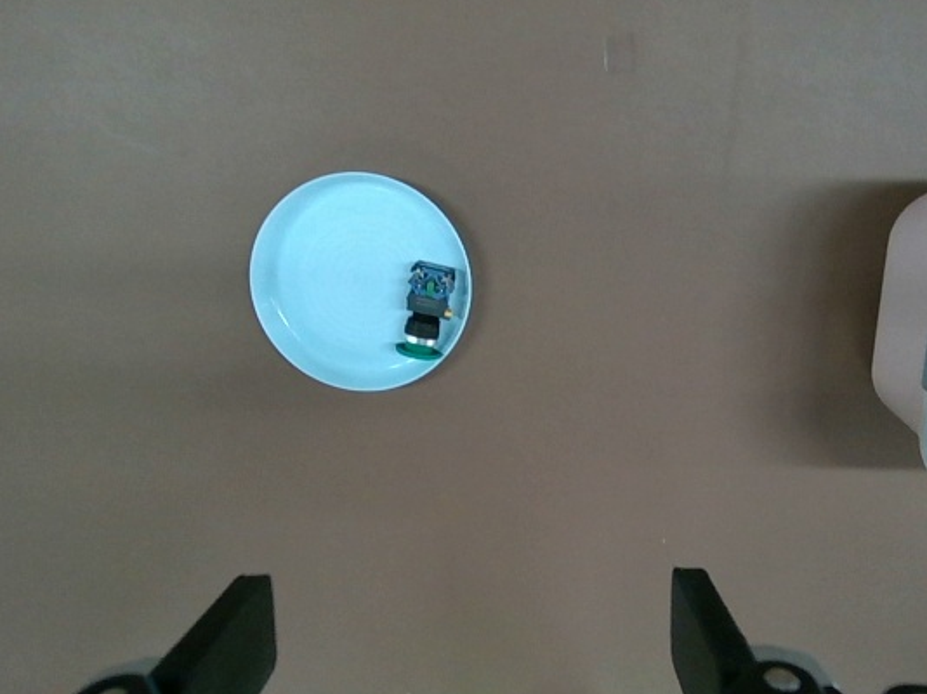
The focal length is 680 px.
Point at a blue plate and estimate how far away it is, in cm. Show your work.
Position in the image: (332, 278)
Edges: (249, 281), (471, 281)
Size in pixels = 471 - 249 = 222 px
Actual size ≈ 18.6 cm
Depth = focal length · actual size / size in pixels = 680 · 18.6 / 222 = 57.0 cm
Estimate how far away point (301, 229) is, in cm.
56.3
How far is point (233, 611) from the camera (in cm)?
13.0
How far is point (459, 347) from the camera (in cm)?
59.0
